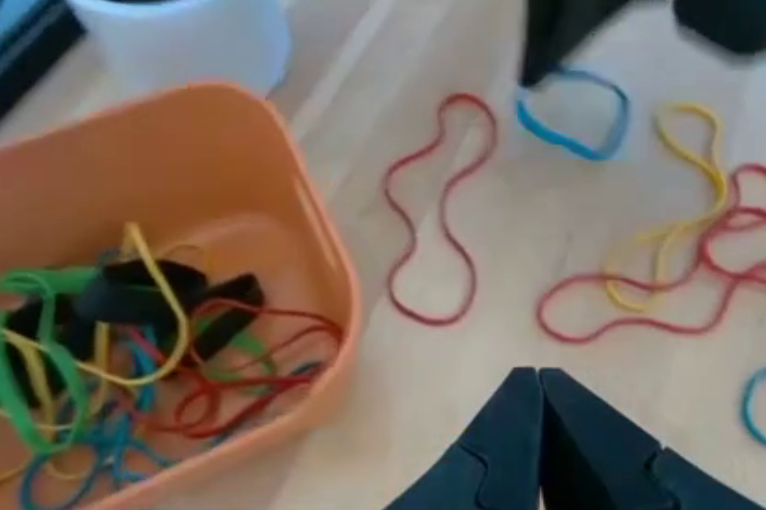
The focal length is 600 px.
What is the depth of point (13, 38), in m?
0.335
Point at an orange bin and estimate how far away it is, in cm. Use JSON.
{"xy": [180, 164], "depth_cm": 26.7}
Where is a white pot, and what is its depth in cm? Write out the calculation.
Pixel: (204, 36)
Endpoints: (82, 23), (286, 23)
Size in the image = 286 - 82 = 204 px
Actual size ≈ 9.9 cm
Depth = focal length * actual size / size in the image = 600 * 9.9 / 204 = 29.1 cm
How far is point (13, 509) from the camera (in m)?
0.242
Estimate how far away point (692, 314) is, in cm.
29.3
